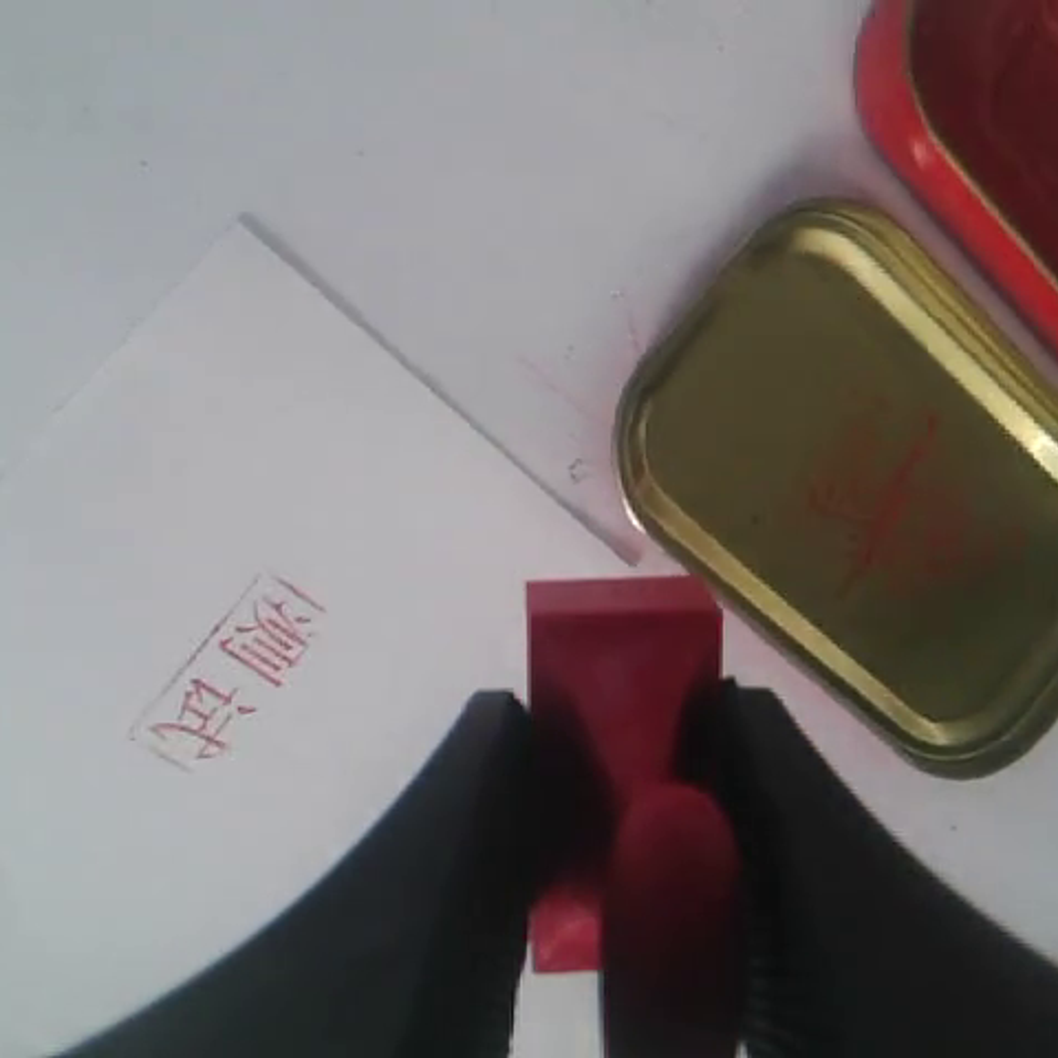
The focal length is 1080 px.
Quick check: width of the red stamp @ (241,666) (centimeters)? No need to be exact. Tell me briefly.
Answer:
Probably around 2 cm.
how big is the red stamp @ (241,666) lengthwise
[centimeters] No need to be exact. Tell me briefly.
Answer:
About 4 cm.
